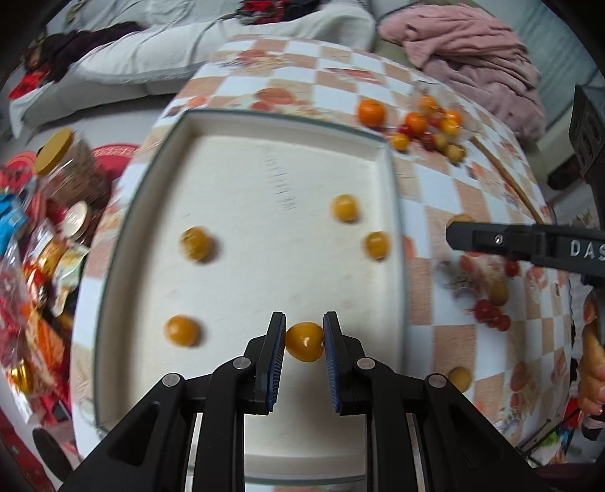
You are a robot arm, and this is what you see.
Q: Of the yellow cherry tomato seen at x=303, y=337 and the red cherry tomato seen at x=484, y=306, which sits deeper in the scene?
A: red cherry tomato
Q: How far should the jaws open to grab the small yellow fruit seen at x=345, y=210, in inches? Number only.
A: 0.8
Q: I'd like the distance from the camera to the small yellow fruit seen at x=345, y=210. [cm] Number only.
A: 18.2
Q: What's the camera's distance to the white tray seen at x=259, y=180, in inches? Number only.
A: 7.7
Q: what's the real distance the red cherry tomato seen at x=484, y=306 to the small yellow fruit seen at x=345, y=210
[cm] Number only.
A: 17.2
